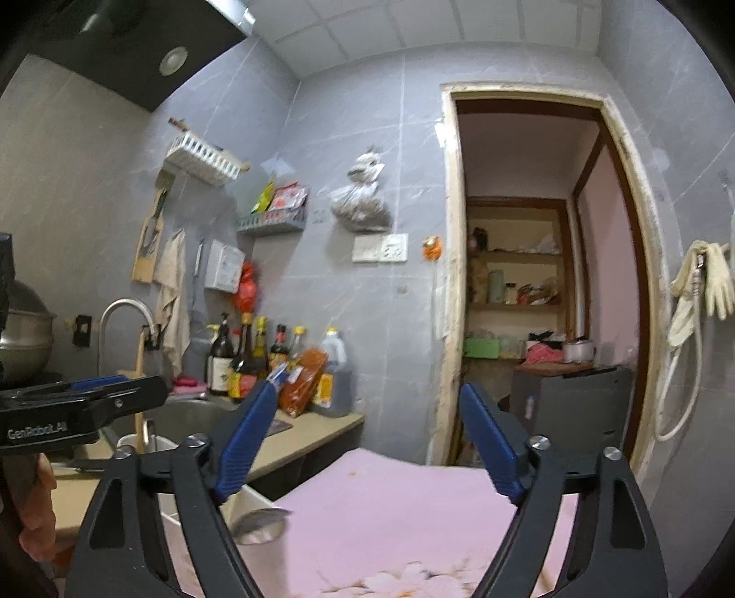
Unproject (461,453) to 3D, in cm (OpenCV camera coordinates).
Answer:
(60.0, 90.2, 150.9)

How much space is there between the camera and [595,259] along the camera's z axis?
1.31 meters

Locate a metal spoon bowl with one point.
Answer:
(260, 520)

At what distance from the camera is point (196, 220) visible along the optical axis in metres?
0.80

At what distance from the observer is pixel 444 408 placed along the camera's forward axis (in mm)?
737

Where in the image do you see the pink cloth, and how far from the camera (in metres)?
(391,506), 0.318 metres

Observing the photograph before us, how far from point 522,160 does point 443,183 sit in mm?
1375

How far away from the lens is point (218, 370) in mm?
767

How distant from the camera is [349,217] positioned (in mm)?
823

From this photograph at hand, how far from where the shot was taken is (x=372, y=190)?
2.654 feet

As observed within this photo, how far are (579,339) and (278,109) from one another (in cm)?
221.3

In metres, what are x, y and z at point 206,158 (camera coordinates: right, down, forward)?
(-0.477, -0.448, 0.671)

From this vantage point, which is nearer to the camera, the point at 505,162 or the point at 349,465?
the point at 349,465

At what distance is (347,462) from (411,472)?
116 mm

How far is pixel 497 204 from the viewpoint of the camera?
6.209 ft

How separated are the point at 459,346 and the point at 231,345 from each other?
27.42 inches

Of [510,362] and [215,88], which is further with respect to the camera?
[510,362]

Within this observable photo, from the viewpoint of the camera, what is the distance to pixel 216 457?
70 mm
